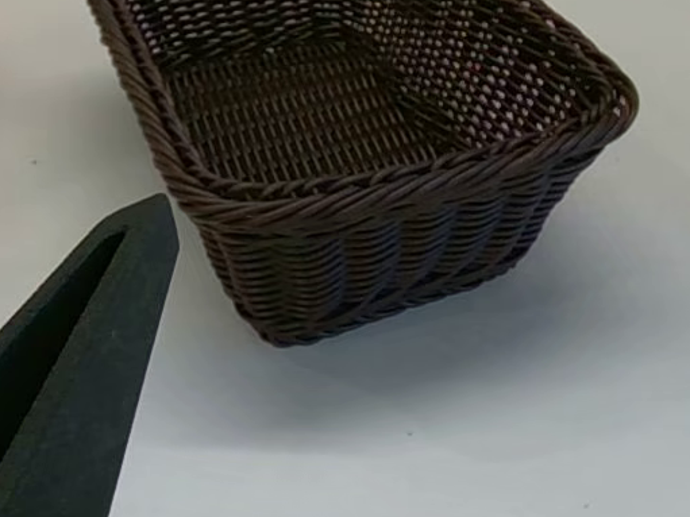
### As seen in the photo, which lies farther from the camera: the surface at <459, 336> or the dark brown basket located at <331, 103>? Tell me briefly.
The dark brown basket located at <331, 103> is farther.

### As seen in the photo, which lies farther from the camera: the surface at <556, 354> or the surface at <438, 122>? Tell me briefly.
The surface at <438, 122> is farther.

### As seen in the photo, which lies farther from the camera: the surface at <656, 269> or the surface at <631, 471>? Tell me briefly.
The surface at <656, 269> is farther.

### As seen in the photo, which lies farther from the camera: the surface at <520, 271> or the surface at <373, 467>? Tell me briefly.
The surface at <520, 271> is farther.

### Judging from the image, how far is the dark brown basket located at <331, 103> from the surface at <631, 471>? Tell me briefly.
Roughly 32.5 centimetres.

